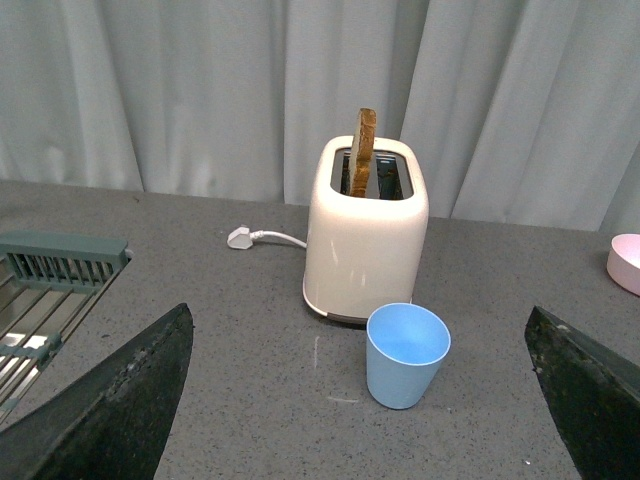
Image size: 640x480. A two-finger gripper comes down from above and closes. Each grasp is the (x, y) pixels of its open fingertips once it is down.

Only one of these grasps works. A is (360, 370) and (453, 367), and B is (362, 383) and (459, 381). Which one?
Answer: A

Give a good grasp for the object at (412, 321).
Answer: [[359, 338], [449, 365]]

